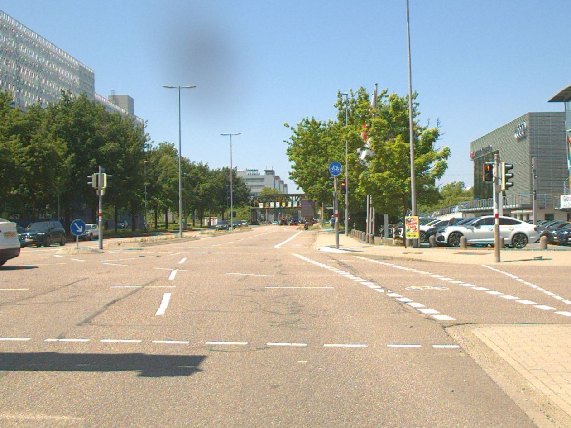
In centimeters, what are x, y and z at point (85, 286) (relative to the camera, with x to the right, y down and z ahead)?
(-407, 142, 1528)

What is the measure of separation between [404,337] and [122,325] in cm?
373

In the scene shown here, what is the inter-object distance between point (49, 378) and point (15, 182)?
6624 centimetres

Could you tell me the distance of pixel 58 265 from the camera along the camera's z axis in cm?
2247

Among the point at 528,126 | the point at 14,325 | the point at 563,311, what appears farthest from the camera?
the point at 528,126

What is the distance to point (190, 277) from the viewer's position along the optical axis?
17.5 m

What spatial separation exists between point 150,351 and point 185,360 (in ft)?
2.28

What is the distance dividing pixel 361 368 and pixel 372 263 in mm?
14314

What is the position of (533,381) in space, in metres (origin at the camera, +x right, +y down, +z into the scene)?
(2.23, 1.44, 6.48)

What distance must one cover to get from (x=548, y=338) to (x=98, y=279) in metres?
11.3

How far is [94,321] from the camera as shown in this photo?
1026 cm

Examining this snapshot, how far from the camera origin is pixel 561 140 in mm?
73850

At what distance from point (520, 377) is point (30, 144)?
6743cm

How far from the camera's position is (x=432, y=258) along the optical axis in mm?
24143

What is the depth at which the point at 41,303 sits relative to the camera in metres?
12.4

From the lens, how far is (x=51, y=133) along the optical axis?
255 feet

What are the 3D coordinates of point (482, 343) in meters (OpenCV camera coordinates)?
(2.32, 1.46, 8.50)

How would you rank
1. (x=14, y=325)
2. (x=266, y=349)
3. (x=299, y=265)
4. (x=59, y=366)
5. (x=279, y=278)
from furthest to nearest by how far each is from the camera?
(x=299, y=265), (x=279, y=278), (x=14, y=325), (x=266, y=349), (x=59, y=366)

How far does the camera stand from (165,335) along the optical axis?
9.19 m

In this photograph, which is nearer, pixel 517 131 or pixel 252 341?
pixel 252 341

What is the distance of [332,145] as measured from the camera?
63339 mm

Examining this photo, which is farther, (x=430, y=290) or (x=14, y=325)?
(x=430, y=290)

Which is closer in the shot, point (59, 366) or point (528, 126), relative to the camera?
point (59, 366)
